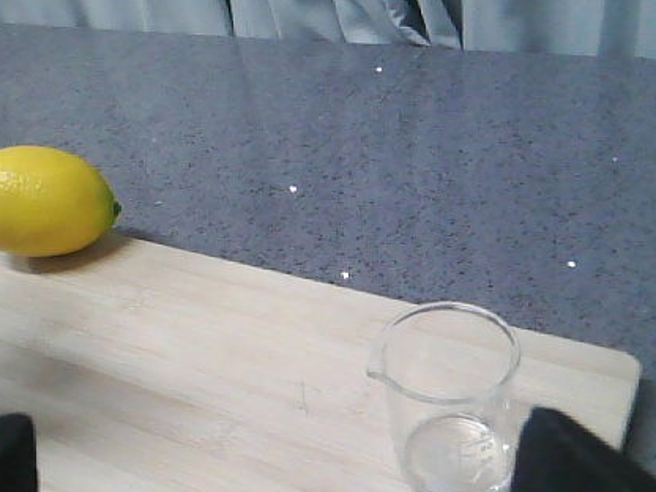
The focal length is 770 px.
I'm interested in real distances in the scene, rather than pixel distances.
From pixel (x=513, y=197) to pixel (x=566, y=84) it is 15.2 cm.
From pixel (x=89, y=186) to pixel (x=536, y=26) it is 39.0 cm.
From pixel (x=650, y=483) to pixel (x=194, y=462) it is 25.0 cm.
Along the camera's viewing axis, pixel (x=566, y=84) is 57.8 cm out.
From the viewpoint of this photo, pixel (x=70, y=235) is 42.4 cm away.
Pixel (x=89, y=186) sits 42.7 cm from the camera.
